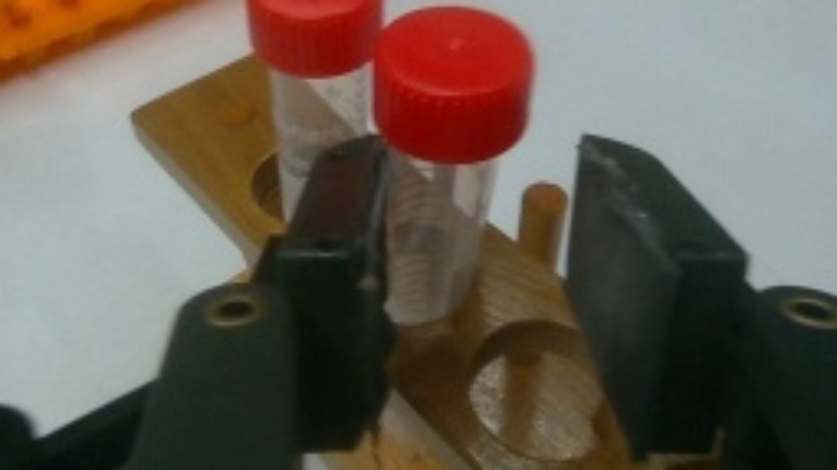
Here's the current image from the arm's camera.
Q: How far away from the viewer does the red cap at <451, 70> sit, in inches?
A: 2.8 inches
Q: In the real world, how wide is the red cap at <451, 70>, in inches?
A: 0.6 inches
